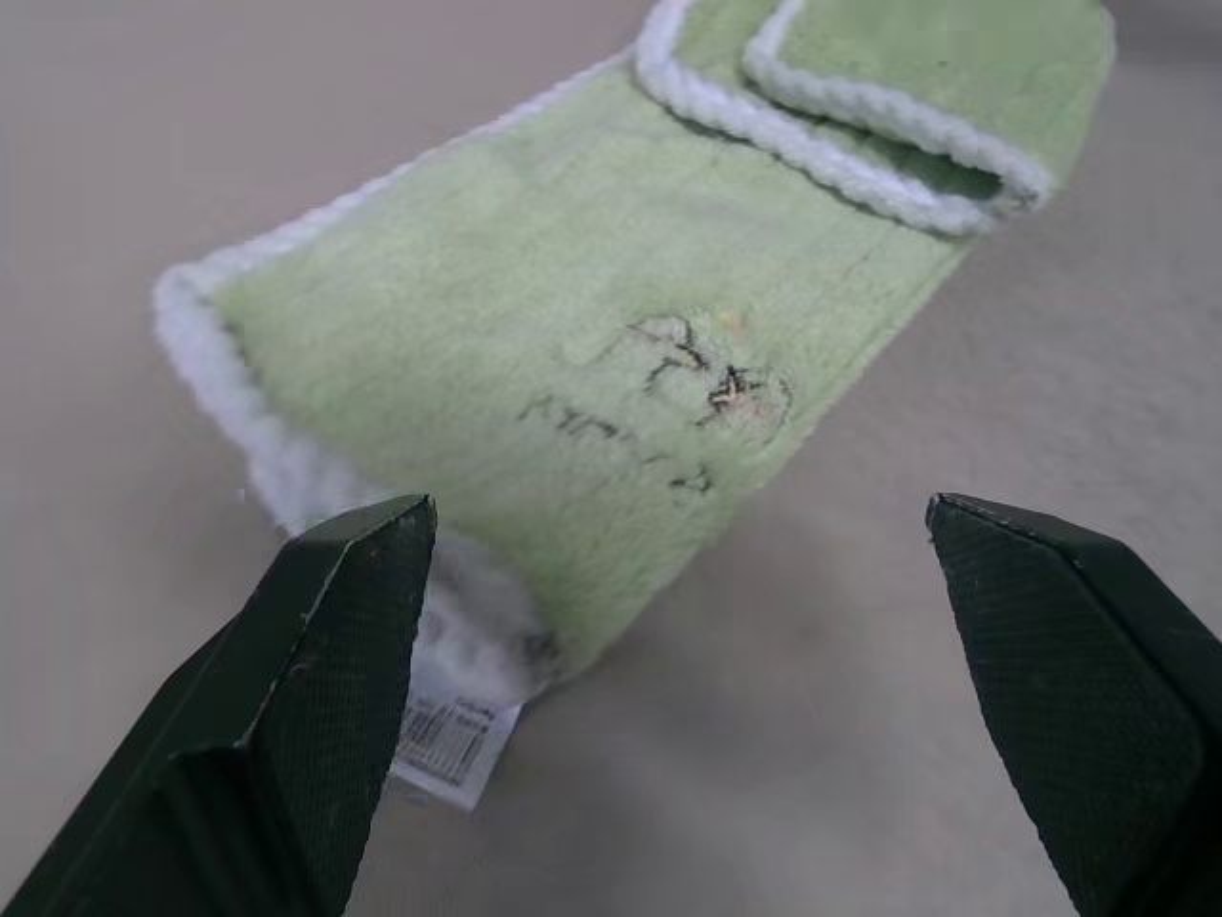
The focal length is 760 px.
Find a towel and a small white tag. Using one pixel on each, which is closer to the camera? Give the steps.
Towel: at (575, 329), depth ≈ 16.0 cm
Small white tag: at (451, 740), depth ≈ 11.7 cm
Compare the depths: 11.7 < 16.0
Closer: small white tag
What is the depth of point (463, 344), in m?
0.153
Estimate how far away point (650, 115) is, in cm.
20.4
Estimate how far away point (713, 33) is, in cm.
21.2
